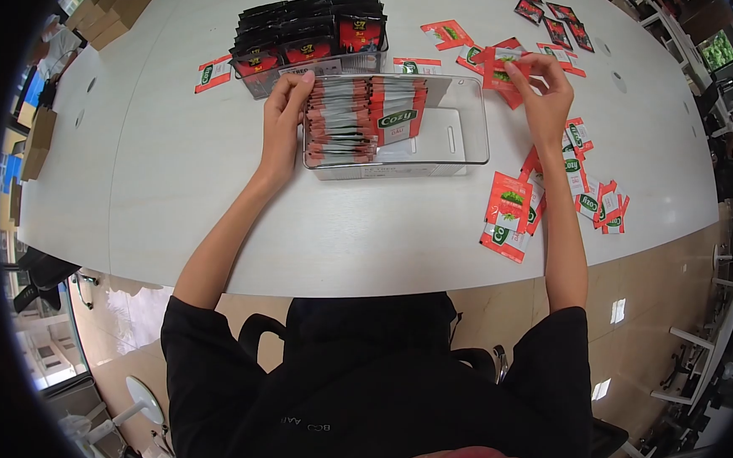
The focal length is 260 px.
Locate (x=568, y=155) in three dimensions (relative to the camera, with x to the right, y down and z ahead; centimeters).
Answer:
(33.4, -12.0, 32.1)

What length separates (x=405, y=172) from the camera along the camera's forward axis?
298 millimetres

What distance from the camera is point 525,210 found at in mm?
316

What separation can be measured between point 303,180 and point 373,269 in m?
0.145

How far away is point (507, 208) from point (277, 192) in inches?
12.23

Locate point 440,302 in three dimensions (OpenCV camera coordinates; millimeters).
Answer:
(178, 181, 596)

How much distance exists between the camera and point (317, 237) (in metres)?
0.324

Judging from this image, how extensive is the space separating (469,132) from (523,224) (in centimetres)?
15.5

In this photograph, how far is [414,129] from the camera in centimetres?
31.6

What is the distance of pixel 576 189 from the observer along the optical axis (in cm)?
31.9

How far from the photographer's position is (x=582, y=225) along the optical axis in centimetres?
33.1

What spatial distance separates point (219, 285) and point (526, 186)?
1.476 feet

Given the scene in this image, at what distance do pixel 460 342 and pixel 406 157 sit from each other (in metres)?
1.012

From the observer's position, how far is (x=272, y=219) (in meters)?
0.323

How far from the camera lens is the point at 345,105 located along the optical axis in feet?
0.826

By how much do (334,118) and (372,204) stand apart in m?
0.121

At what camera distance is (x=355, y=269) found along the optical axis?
0.324 metres

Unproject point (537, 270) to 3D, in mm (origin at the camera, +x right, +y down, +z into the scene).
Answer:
(254, 66, 324)
